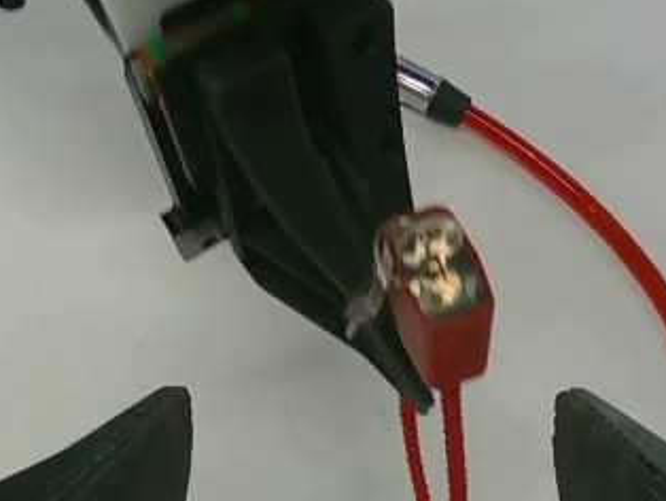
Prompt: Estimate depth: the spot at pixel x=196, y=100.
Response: 8.5 inches

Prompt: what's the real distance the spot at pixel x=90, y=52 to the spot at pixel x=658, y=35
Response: 16.0 inches

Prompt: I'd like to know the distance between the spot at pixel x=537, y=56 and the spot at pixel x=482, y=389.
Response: 10.6 inches

